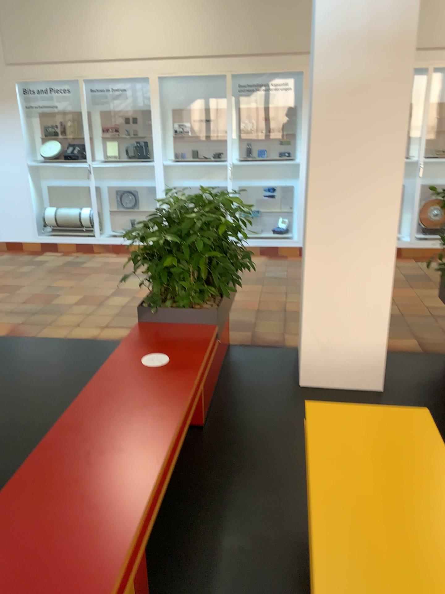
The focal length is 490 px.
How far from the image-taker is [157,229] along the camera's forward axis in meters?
2.97

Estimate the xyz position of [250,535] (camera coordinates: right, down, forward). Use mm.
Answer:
(116, 991, 1993)

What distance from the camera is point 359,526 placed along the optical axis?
4.76 feet

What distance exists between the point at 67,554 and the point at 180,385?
983mm

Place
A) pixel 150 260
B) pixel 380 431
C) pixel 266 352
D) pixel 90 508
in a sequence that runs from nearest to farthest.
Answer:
pixel 90 508 → pixel 380 431 → pixel 150 260 → pixel 266 352

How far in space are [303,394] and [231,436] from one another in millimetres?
616

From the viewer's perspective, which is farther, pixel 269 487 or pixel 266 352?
pixel 266 352

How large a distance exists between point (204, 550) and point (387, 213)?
1.89 metres

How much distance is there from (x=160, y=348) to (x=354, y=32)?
188cm

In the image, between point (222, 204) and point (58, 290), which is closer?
point (222, 204)

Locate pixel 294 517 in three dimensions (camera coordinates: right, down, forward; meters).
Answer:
(0.31, 0.96, 2.09)

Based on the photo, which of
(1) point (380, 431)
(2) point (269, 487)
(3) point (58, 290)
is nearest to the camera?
(1) point (380, 431)

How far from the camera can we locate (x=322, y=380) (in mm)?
3055

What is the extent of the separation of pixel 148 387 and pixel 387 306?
149cm

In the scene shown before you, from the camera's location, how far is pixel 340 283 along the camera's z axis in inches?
113

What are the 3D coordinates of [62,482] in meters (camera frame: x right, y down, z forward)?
(-0.53, 0.64, 1.65)

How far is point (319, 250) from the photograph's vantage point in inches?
112

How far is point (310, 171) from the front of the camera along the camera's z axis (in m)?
2.70

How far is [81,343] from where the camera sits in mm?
3797

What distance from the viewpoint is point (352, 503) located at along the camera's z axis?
1.54 metres

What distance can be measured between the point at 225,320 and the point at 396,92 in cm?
165

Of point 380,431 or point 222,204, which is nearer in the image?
point 380,431

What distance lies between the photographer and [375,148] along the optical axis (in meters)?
2.60
